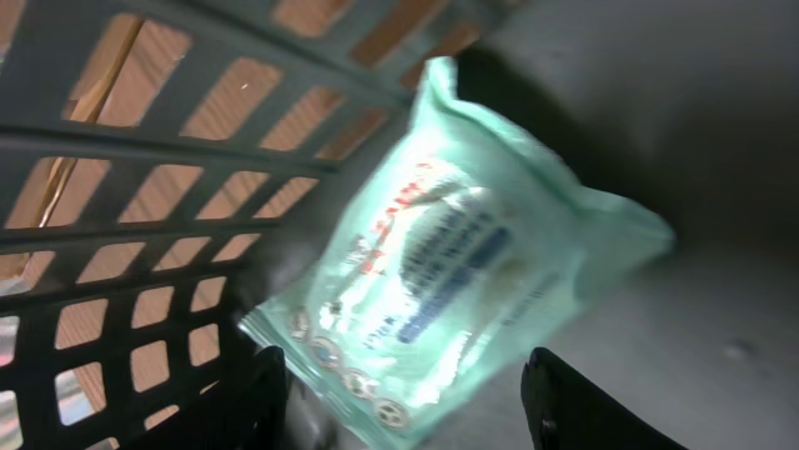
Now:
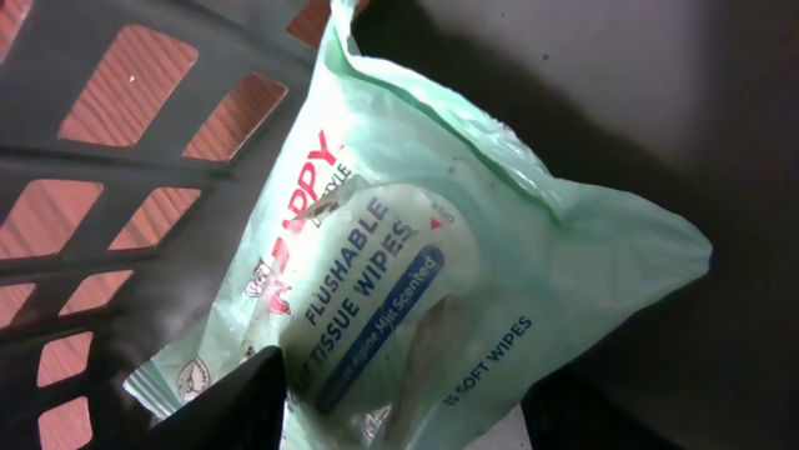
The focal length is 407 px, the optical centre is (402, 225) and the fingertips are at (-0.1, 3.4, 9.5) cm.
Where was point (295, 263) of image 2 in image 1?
[394, 237]
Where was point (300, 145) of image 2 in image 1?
[408, 158]
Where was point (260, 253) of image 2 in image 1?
[360, 231]
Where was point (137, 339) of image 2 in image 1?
[251, 286]
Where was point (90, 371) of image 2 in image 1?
[221, 306]
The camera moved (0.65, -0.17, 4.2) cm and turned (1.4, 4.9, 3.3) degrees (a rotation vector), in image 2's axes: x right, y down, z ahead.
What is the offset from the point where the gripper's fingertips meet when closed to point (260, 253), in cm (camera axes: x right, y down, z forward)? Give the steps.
In image 1: (360, 231)
Lens distortion: small
With the camera's turn undone = (360, 231) rotated by (-1.4, -4.9, -3.3) degrees = (325, 245)
Shift in x = 325 - 260 = 65 px
Pixels from centre = 325 - 402 = -77 px
Depth = (focal length * move right - pixels from centre * move ahead) / shift = (407 * 0.65 - (-77) * 4.2) / 65 = (264.55 - (-323.4)) / 65 = 587.95 / 65 = 9.0 cm
Right of the camera = (x - centre x) * depth / focal length = (260 - 402) * 9.0 / 407 = -3.1 cm
Down from the camera = (y - centre y) * depth / focal length = (253 - 225) * 9.0 / 407 = 0.6 cm
From the fingertips = (right, down, depth) - fingertips = (-3.1, 0.6, 9.0) - (-0.1, 3.4, 9.5) = (-3.0, -2.8, -0.5) cm
Between the fingers? no
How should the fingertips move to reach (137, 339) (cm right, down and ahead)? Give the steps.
In image 1: (251, 286)
Lens distortion: small
With the camera's turn undone = (251, 286) rotated by (-1.4, -4.9, -3.3) degrees = (214, 309)
Shift in x = 214 - 137 = 77 px
Pixels from centre = 214 - 402 = -188 px
Depth = (focal length * move right - pixels from centre * move ahead) / shift = (407 * 0.65 - (-188) * 4.2) / 77 = (264.55 - (-789.6)) / 77 = 1054.15 / 77 = 13.7 cm
Right of the camera = (x - centre x) * depth / focal length = (137 - 402) * 13.7 / 407 = -8.9 cm
Down from the camera = (y - centre y) * depth / focal length = (339 - 225) * 13.7 / 407 = 3.8 cm
From the fingertips = (right, down, depth) - fingertips = (-8.9, 3.8, 13.7) - (-0.1, 3.4, 9.5) = (-8.8, 0.4, 4.2) cm
Between the fingers? no
